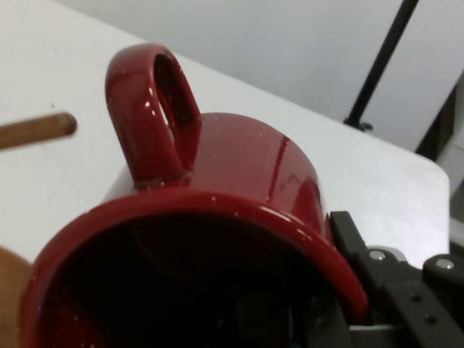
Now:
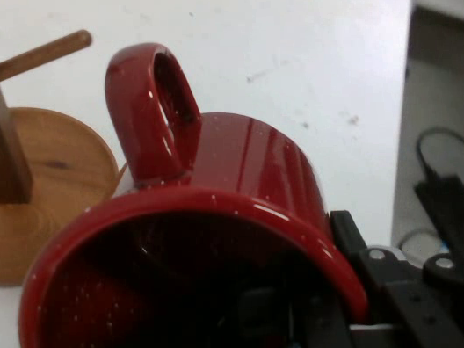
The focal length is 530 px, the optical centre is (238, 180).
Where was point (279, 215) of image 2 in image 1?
moved
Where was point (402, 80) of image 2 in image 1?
hidden
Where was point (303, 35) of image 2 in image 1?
hidden
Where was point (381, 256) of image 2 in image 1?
on the gripper
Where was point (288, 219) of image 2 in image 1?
moved
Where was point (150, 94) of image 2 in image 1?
moved
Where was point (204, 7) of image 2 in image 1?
hidden
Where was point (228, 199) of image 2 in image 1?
moved
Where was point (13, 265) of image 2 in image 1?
out of view
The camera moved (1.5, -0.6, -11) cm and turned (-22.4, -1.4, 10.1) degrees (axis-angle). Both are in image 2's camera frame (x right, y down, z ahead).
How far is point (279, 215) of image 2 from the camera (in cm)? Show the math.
Same point in image 1: it moved, so can't triangulate
Depth ≈ 12.6 cm
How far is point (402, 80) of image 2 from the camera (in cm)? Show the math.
Same point in image 1: hidden, so can't triangulate
Depth ≈ 53.6 cm
